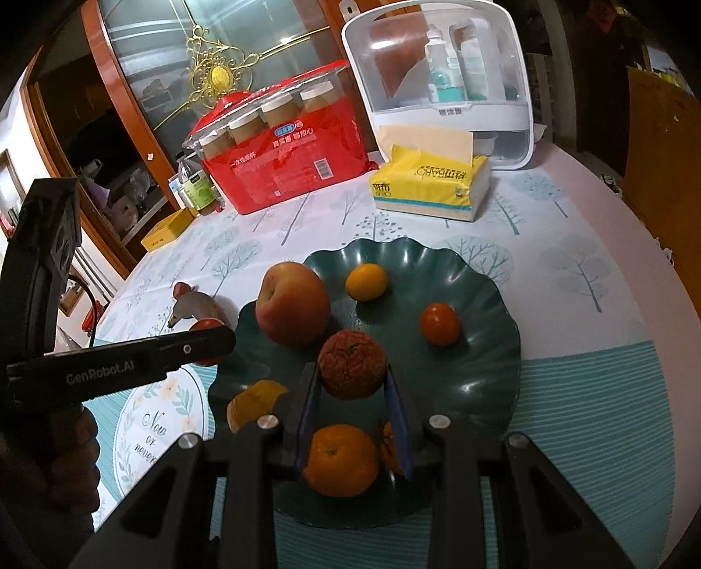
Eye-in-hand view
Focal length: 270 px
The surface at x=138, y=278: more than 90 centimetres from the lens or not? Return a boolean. false
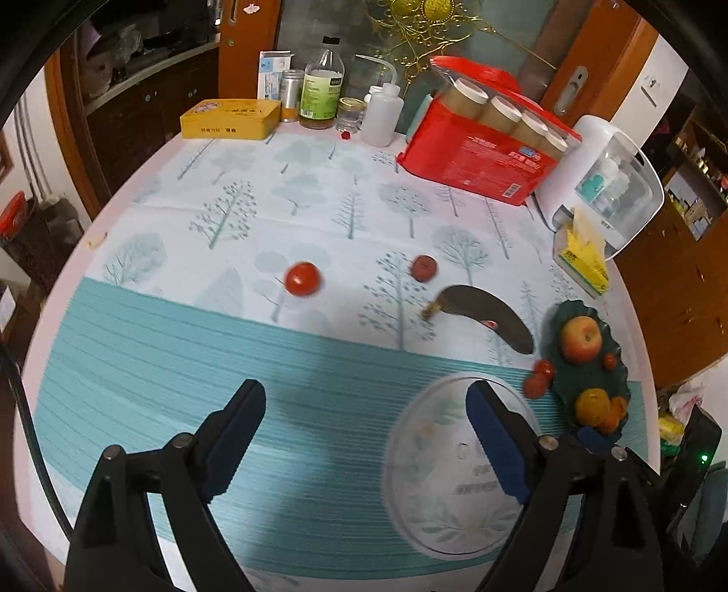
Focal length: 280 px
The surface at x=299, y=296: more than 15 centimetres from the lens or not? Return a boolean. true
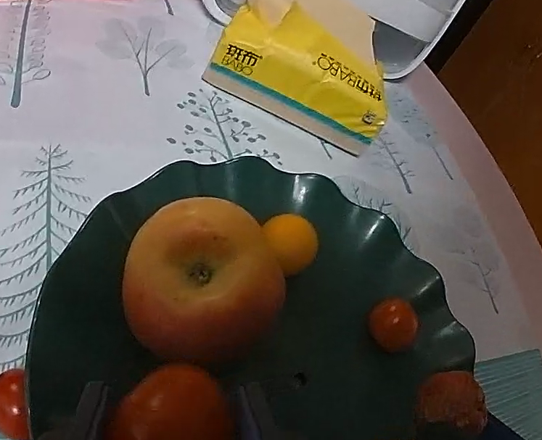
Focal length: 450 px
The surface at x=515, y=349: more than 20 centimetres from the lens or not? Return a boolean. true
